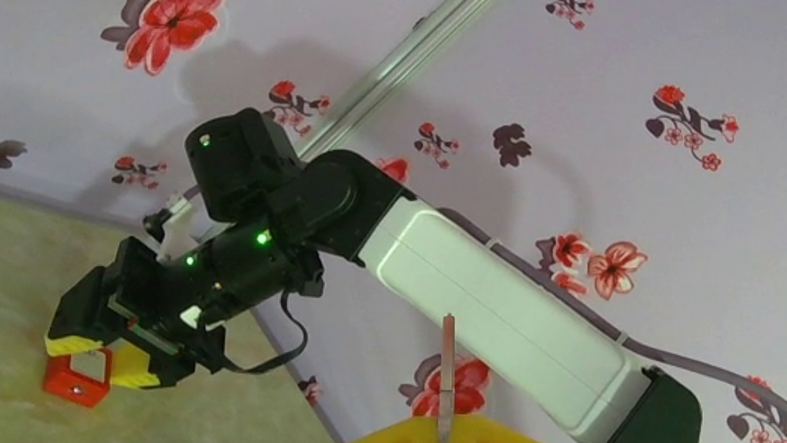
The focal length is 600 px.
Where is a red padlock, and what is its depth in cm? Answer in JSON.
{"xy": [79, 377], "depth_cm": 42.1}
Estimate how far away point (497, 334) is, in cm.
33.9
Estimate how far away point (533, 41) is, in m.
0.77
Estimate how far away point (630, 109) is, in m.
0.72
